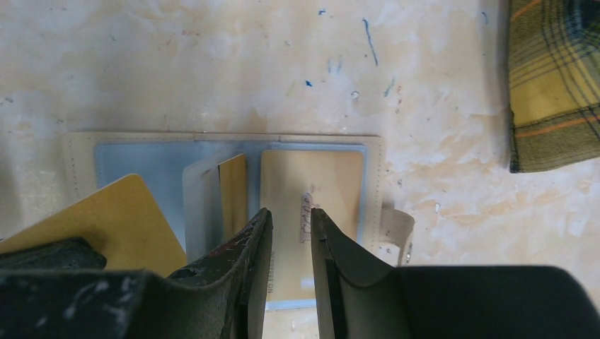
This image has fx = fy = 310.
Which one is more distant from the lens: the gold plastic card located at (107, 212) or the spot at pixel (352, 56)? The spot at pixel (352, 56)
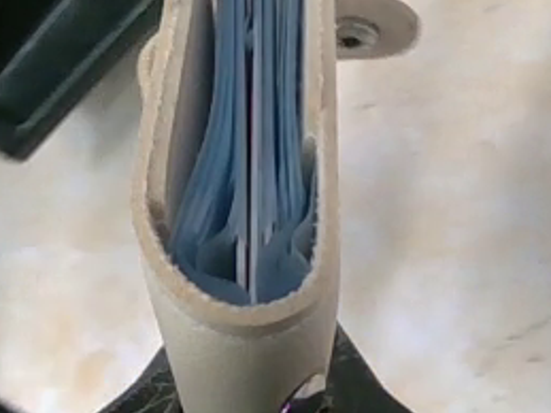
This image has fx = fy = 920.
Which one is more distant from the lens: the spot at pixel (418, 162) or the spot at pixel (322, 196)? The spot at pixel (418, 162)
